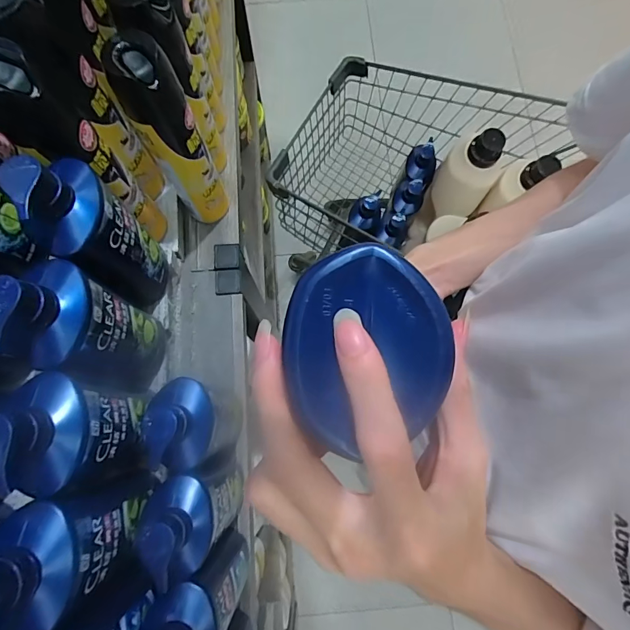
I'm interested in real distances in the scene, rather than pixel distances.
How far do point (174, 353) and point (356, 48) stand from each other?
6.460 feet

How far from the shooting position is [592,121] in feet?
1.05

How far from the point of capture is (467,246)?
381mm

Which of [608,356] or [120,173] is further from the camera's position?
[120,173]

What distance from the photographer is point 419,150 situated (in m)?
0.89

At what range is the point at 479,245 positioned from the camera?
379 millimetres

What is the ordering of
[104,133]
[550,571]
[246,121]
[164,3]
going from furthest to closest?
[246,121] → [104,133] → [164,3] → [550,571]

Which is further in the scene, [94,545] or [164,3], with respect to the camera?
[164,3]

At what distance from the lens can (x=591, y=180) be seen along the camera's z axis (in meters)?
0.28

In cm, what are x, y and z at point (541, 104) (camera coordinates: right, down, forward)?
(44.0, -40.9, 78.3)

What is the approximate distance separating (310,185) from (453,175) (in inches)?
15.00

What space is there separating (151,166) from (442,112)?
2.180 ft

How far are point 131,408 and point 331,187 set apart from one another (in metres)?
0.84

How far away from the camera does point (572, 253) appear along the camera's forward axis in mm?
251

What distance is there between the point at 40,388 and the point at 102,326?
67 millimetres

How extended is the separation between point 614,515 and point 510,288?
162mm

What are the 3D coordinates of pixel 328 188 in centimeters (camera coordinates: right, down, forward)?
(3.7, -33.8, 107.1)

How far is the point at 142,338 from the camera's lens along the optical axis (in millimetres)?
422

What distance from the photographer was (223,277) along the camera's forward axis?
24.26 inches

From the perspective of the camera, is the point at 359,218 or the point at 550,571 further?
the point at 359,218

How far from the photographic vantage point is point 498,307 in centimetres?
32.0

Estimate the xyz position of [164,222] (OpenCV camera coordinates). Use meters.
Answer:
(-0.210, -0.128, 0.560)

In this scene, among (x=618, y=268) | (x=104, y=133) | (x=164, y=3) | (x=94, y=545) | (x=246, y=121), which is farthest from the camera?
(x=246, y=121)
